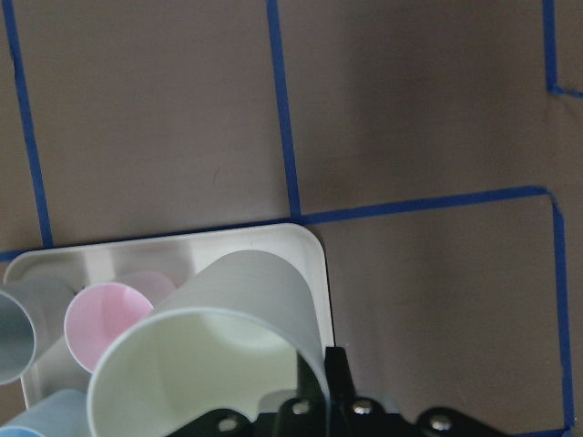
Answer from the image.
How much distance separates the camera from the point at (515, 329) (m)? about 0.402 metres
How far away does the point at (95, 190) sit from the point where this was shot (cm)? about 39.8 centimetres
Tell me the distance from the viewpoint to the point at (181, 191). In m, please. about 0.396 metres
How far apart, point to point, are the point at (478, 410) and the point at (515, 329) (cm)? about 8.8 centimetres
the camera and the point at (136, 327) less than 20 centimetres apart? yes
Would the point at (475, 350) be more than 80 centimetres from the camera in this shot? no
